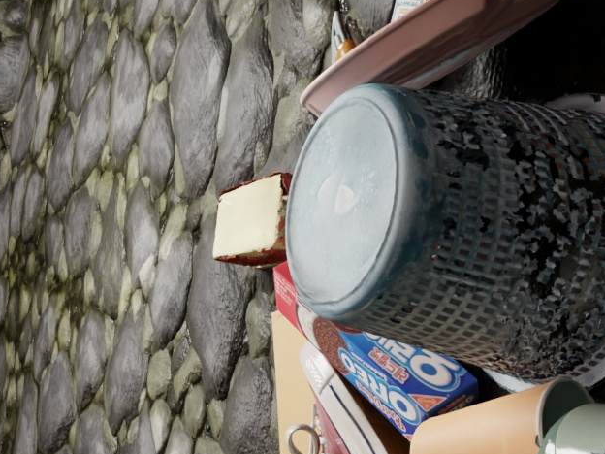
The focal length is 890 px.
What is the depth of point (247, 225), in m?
0.944
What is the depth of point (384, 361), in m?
0.714
